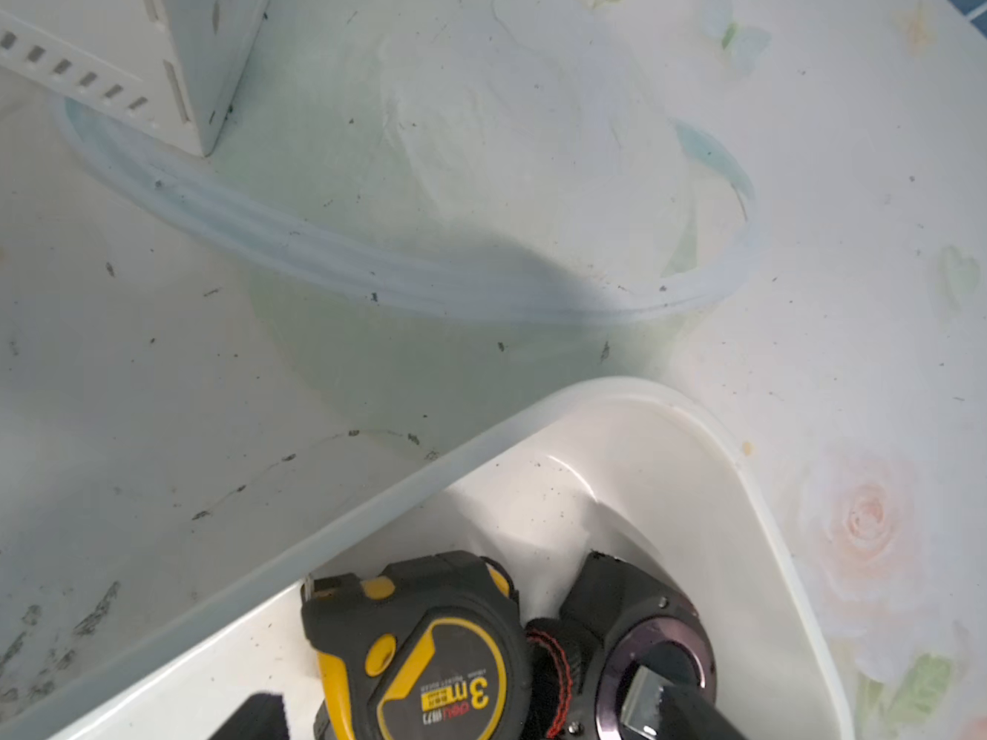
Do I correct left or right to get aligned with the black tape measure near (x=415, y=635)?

left

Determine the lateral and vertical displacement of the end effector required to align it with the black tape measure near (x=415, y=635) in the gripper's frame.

0.016 m to the left, 0.027 m down

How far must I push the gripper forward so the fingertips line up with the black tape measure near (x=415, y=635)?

roughly 0.037 m

